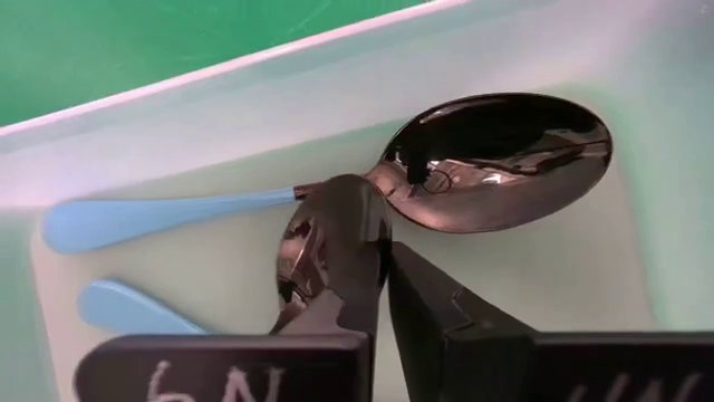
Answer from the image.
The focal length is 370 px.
how far away is the light blue handle at <85, 223> from the camera in this shot
Answer:
146 mm from the camera.
Tell me the sideways offset of the light blue handle at <85, 223> relative to the end effector.
Answer:
It comes to 120 mm left.
